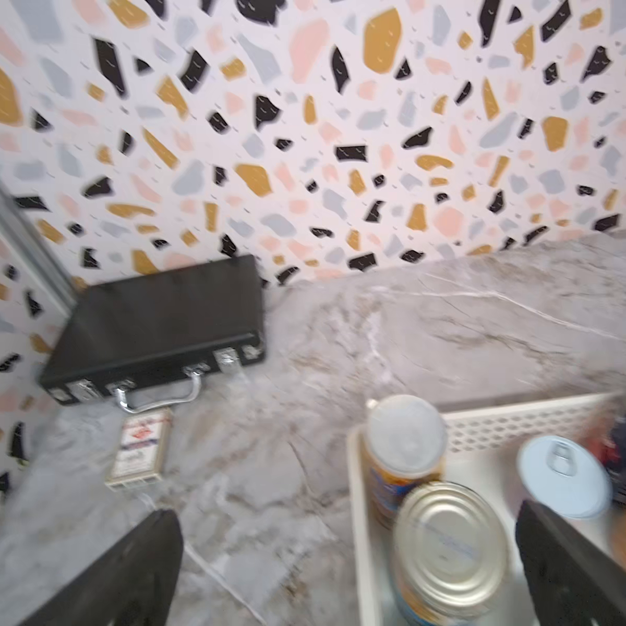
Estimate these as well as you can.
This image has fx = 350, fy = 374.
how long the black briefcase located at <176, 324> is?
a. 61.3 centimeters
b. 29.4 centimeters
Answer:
b. 29.4 centimeters
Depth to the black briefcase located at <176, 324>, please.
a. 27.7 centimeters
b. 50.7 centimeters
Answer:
b. 50.7 centimeters
